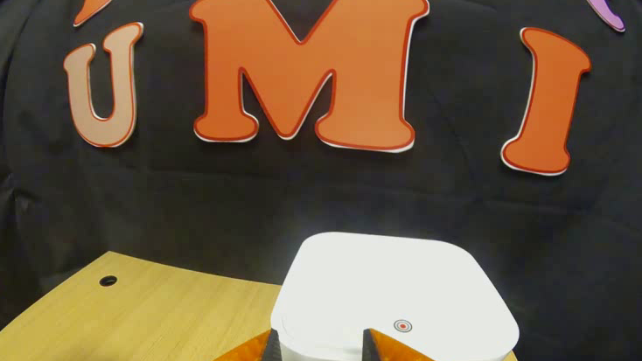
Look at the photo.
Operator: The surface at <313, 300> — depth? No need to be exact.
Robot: I'd say 19 cm.
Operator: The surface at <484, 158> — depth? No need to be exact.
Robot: I'd say 39 cm.
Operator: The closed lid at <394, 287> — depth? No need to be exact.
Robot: I'd say 22 cm.
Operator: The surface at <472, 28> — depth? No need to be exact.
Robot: I'd say 30 cm.
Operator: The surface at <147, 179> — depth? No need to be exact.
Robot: I'd say 50 cm.
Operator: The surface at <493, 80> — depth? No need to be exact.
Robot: I'd say 33 cm.
